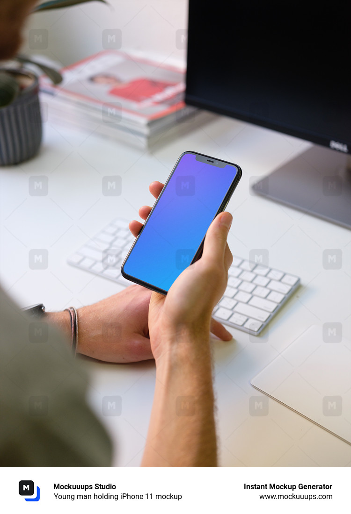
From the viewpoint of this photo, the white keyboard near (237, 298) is 844 mm away.
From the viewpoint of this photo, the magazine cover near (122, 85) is 1202 mm away.
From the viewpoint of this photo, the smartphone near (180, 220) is 802 mm away.
